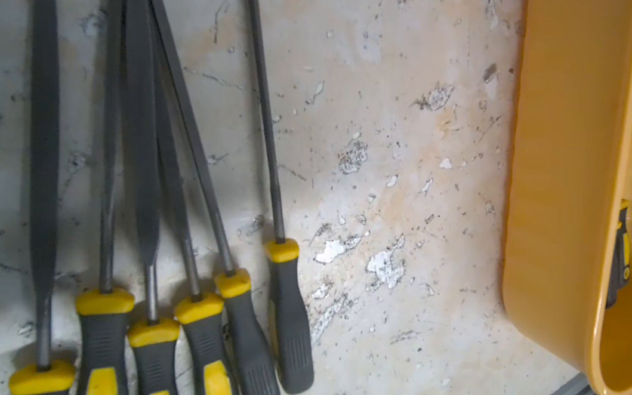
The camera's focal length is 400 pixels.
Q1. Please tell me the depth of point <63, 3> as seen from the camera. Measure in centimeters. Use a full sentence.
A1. From the viewpoint of this photo, point <63, 3> is 13.1 centimeters away.

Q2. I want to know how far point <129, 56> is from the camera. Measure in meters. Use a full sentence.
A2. The distance from the camera to point <129, 56> is 0.137 meters.

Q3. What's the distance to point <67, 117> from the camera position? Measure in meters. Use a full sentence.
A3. The range from the camera to point <67, 117> is 0.135 meters.

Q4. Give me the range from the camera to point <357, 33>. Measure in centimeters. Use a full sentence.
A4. Relative to the camera, point <357, 33> sits at a depth of 17.2 centimeters.

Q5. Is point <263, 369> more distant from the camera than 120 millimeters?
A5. yes

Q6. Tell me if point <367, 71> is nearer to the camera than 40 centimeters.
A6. yes

